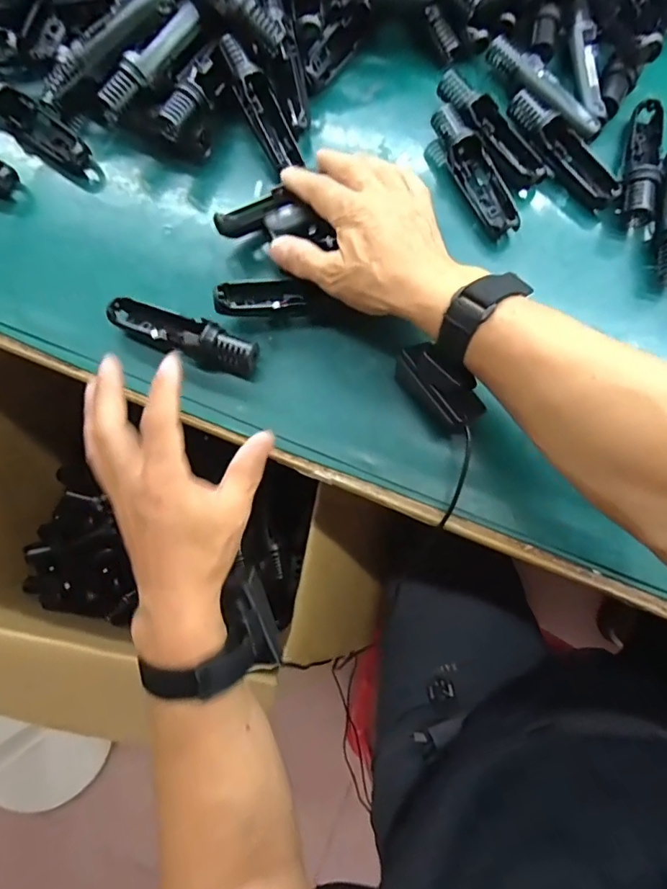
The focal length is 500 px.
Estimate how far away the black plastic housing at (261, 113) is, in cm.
41.9
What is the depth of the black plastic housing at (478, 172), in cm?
41.8
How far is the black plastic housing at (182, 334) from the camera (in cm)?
39.1
